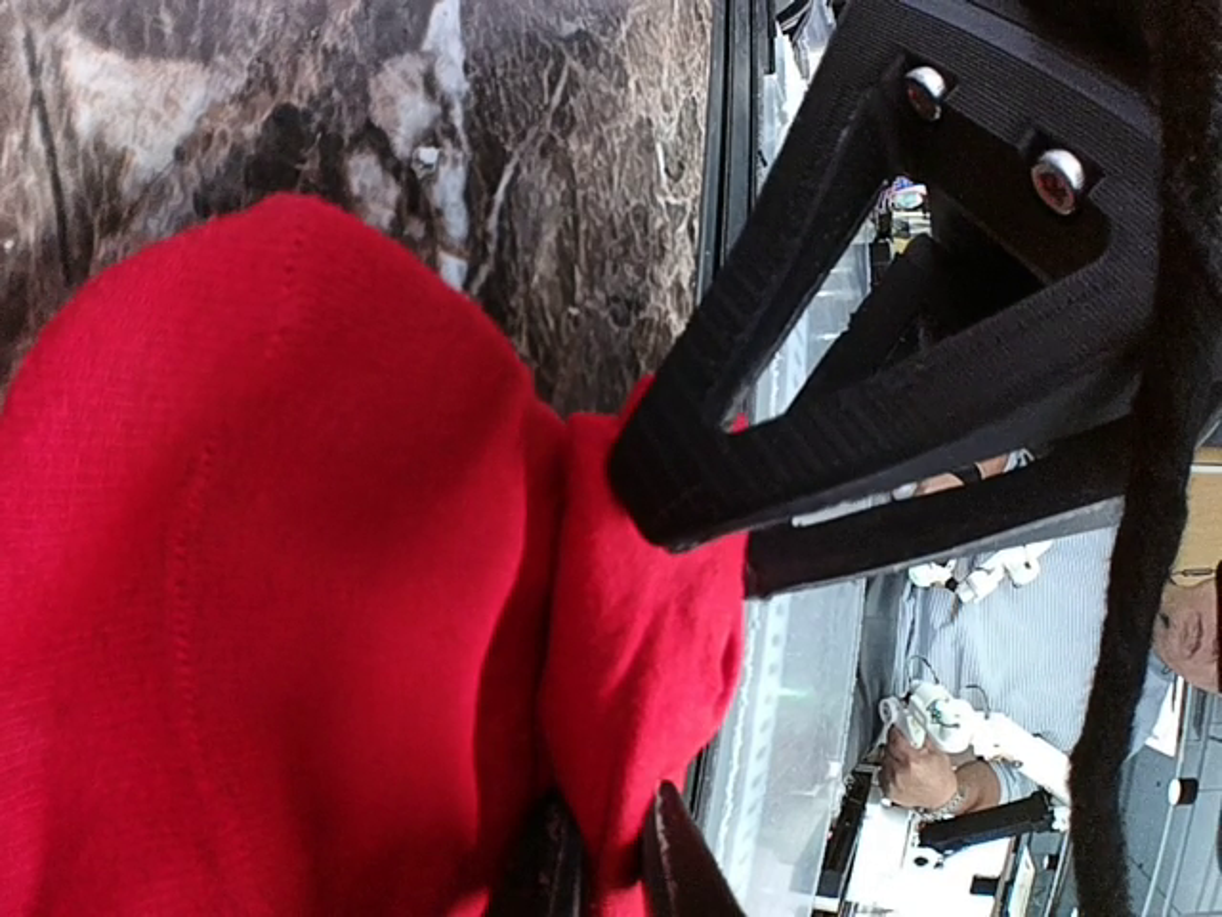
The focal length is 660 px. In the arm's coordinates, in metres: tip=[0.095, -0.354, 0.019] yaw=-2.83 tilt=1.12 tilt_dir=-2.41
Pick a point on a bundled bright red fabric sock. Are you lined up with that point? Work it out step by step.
Bundled bright red fabric sock: pixel (337, 602)
Spot straight below the gripper: (580, 795)
Offset right in the picture ≈ -0.039 m
Offset up in the picture ≈ 0.040 m
Picture right, in the arm's axes = (cos(yaw), sin(yaw)) = (cos(-2.83), sin(-2.83)) = (-0.952, -0.307)
Picture up, in the arm's axes = (-sin(yaw), cos(yaw)) = (0.307, -0.952)
Move = offset right · picture right + offset up · picture up = -0.039 · (-0.952, -0.307) + 0.040 · (0.307, -0.952) = (0.049, -0.026) m
Goal = tip + move = (0.095, -0.354) + (0.049, -0.026) = (0.144, -0.380) m
Length of the move = √(0.049² + (-0.026)²) = 0.055 m
Lined up (within 0.02 m)? 0.055 ≥ 0.02, so no
